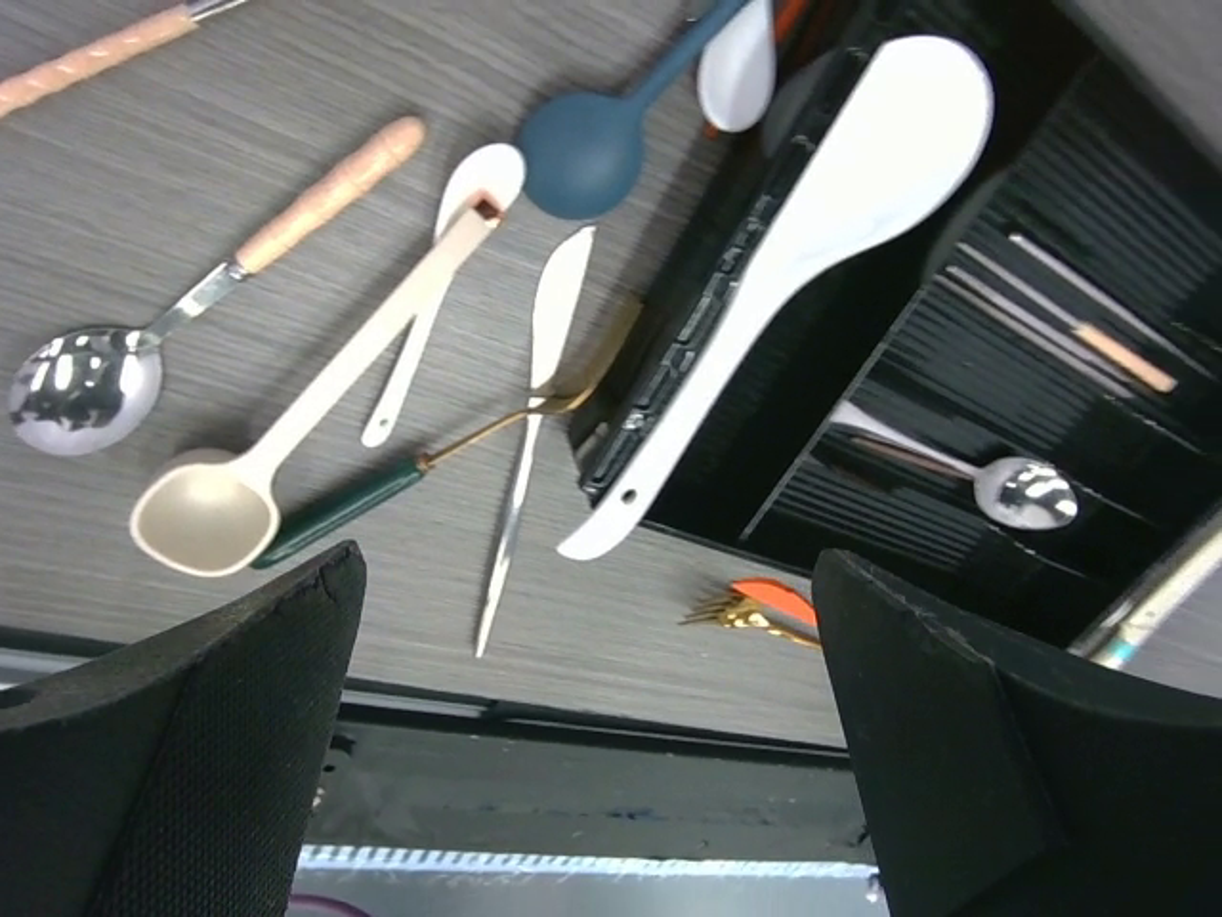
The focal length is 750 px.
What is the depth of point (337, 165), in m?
0.24
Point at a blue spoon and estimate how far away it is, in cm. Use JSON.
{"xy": [583, 142], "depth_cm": 24.3}
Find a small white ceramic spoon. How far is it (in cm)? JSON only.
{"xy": [736, 75], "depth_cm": 24.6}
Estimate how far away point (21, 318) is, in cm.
24.2
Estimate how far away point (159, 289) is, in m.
0.25
